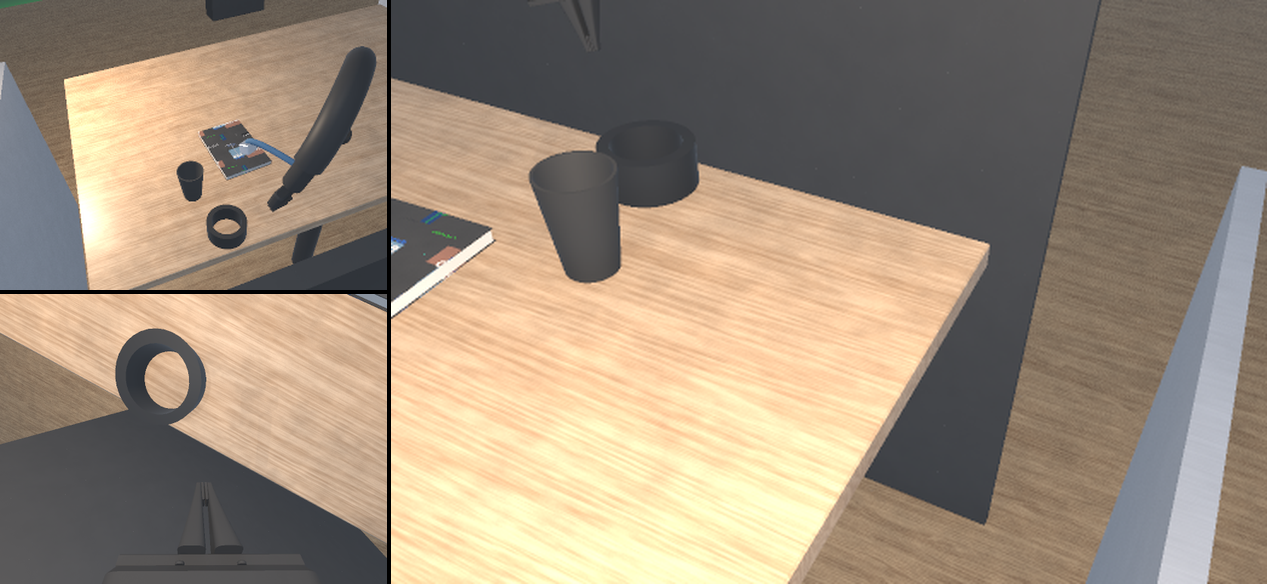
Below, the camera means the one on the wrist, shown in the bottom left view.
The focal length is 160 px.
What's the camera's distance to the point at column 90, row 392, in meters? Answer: 1.173
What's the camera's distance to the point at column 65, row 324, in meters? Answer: 0.230
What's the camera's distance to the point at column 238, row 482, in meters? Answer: 0.839
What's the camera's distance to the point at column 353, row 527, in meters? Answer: 1.034
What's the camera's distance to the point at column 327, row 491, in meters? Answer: 0.238
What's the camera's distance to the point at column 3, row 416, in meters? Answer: 1.396
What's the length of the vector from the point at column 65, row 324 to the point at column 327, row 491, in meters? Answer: 0.445
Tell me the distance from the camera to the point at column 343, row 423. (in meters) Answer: 0.206
